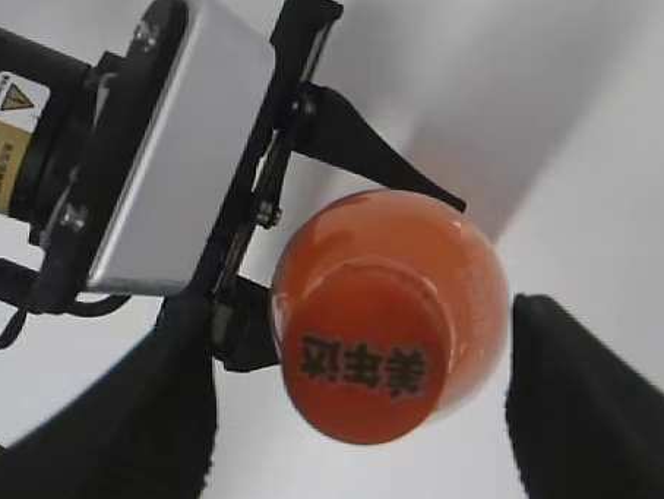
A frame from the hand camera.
Question: Depth estimate for pixel (329, 280), please. Report lengths in centimetres.
Answer: 12.6

Question: Estimate depth: the cap at (360, 359). Report lengths in centimetres.
Answer: 12.0

Question: Work out which of pixel (557, 119) and pixel (230, 16) is closer to the camera.
Answer: pixel (230, 16)

Question: Please report the distance between the lens and pixel (546, 217). Report lengths in centimetres.
Answer: 34.3

Question: Do you think pixel (193, 258) or pixel (432, 384) is closer to the camera?
Answer: pixel (432, 384)

